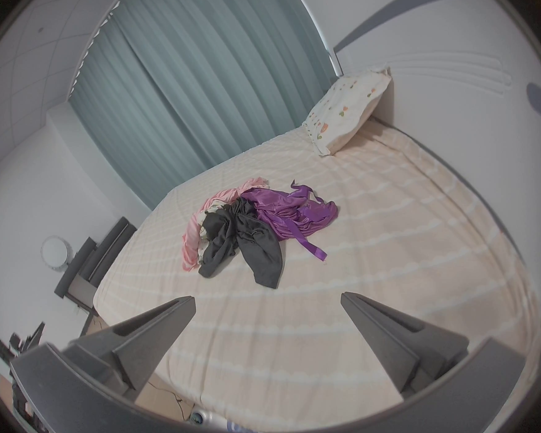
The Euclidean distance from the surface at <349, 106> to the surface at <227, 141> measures 1400 millimeters.
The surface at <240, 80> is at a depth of 1159 millimeters.
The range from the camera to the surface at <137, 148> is 1711 millimeters.
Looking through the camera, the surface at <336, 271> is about 286 millimeters away.
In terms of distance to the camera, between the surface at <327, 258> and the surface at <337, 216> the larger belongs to the surface at <337, 216>.
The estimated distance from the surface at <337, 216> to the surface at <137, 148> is 2607 millimeters.
